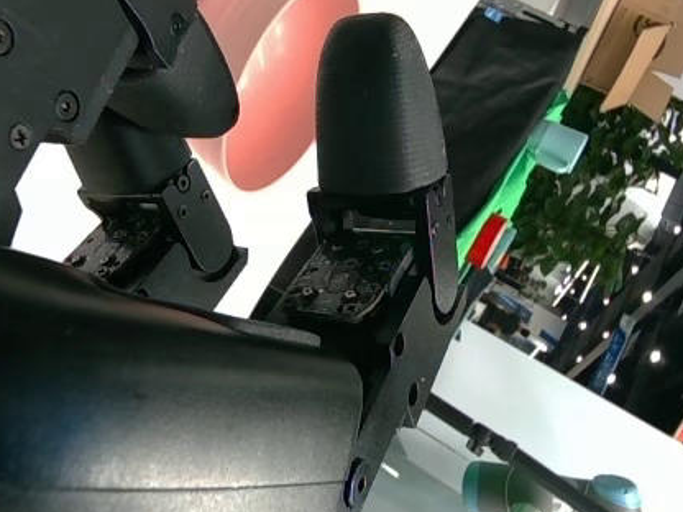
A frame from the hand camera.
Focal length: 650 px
Check whether the distance from the camera to point (493, 401) exceeds 3 ft.
Yes.
What is the true 3D distance from point (493, 401) to point (485, 43)? Tell me briefly.
About 4.5 ft.
What's the range from the camera to point (253, 207)? Tell me briefly.
Approximately 1.7 ft.
Please tell me whether point (583, 457) or point (598, 256) is farther from the camera. Tell me briefly.
Point (598, 256), by depth.
Along the viewing direction, how far away is point (583, 478)? Tell me briefly.
Maybe 6.7 ft.
distance from camera to point (476, 174)? Tell me briefly.
Close to 3.4 ft.
Along the viewing direction, how far away is point (485, 43)? Answer in a sentence.
It's about 3.6 ft away.
